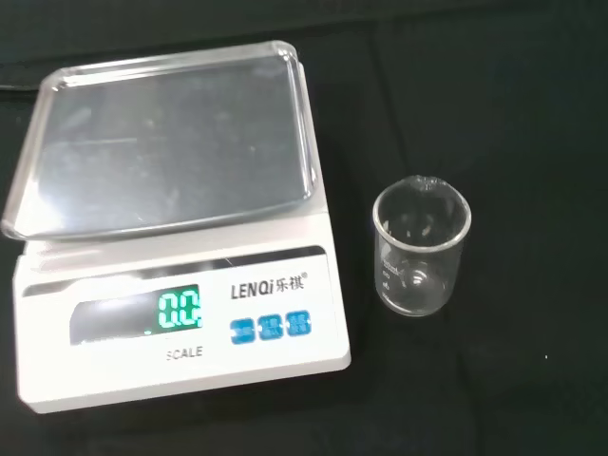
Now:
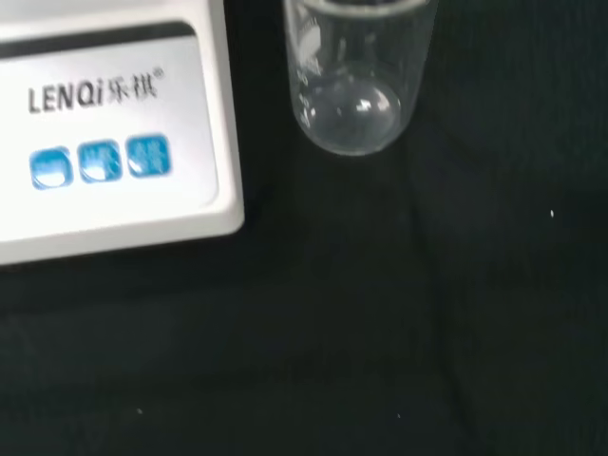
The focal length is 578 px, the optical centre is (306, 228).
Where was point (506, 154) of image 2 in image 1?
[515, 316]
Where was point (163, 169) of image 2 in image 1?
[306, 331]
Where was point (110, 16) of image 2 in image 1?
[277, 244]
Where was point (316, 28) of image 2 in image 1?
[397, 254]
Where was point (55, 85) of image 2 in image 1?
[246, 283]
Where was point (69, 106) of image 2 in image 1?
[254, 295]
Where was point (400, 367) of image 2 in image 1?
out of view
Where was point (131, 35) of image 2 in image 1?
[289, 254]
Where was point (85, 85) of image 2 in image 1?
[263, 282]
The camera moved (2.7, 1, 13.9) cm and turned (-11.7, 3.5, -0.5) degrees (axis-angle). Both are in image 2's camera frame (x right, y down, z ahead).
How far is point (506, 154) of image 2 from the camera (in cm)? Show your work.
Match in image 1: (515, 316)
Lens distortion: small
With the camera's turn undone = (515, 316) rotated by (11.7, -3.5, 0.5) degrees = (474, 198)
Disparity in y = 198 − 154 = 44 px
Pixels from centre = 198 − 228 = -30 px
Depth = (focal length × move down − pixels from centre × move ahead) ÷ disparity = (578 × 1 − (-30) × 13.9) ÷ 44 = (578 − (-417)) ÷ 44 = 995 ÷ 44 = 22.6 cm
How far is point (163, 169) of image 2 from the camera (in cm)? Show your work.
Match in image 1: (306, 331)
Lens distortion: small
With the camera's turn undone = (306, 331) rotated by (11.7, -3.5, 0.5) degrees = (270, 212)
Disparity in x = 270 − 163 = 107 px
Pixels from centre = 270 − 306 = -36 px
Depth = (focal length × move right − pixels from centre × move ahead) ÷ disparity = (578 × 2.7 − (-36) × 13.9) ÷ 107 = (1560.6 − (-500.4)) ÷ 107 = 2061 ÷ 107 = 19.3 cm
